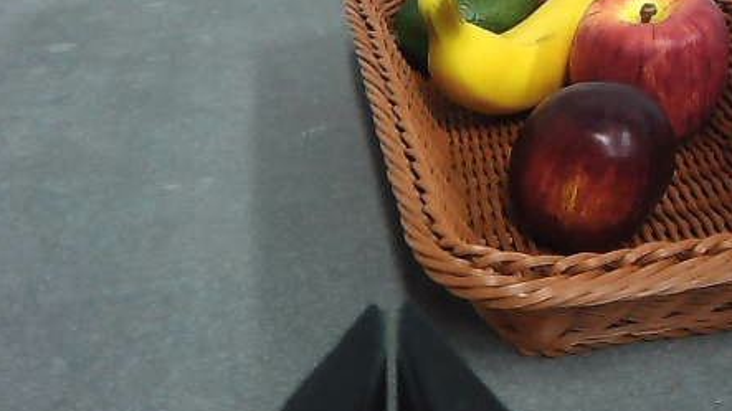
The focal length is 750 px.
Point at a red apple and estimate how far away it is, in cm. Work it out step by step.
Position in the image: (651, 48)
Endpoints: (585, 13), (724, 81)
Size in pixels = √((724 - 585)² + (81 - 13)²) = 155 px
Actual size ≈ 6.7 cm
Depth = focal length × actual size / size in pixels = 750 × 6.7 / 155 = 32.4 cm
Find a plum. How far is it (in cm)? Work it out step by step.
Position in the image: (589, 165)
Endpoints: (509, 166), (673, 166)
Size in pixels = 673 - 509 = 164 px
Actual size ≈ 6.0 cm
Depth = focal length × actual size / size in pixels = 750 × 6.0 / 164 = 27.4 cm
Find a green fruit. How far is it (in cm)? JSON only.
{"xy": [476, 2], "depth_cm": 40.0}
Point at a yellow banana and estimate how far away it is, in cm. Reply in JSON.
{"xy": [546, 23], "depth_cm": 37.7}
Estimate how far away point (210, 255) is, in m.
0.321
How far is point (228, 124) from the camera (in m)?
0.412
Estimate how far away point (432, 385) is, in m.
0.093
